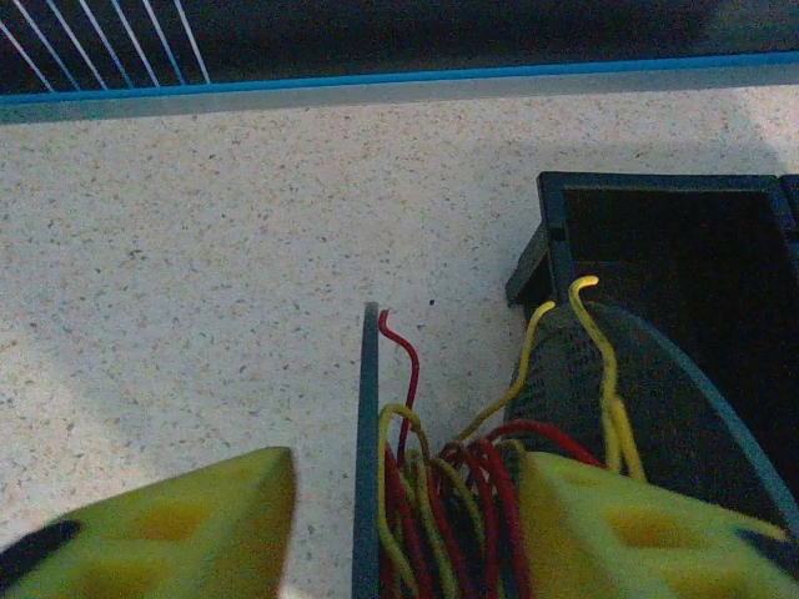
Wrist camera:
whats the distance to the grey strip at <26, 56> from the gripper fingers
I need it in cm. Reply in plain English.

Distance from the fingertips to the grey strip at <26, 56>: 39.2 cm.

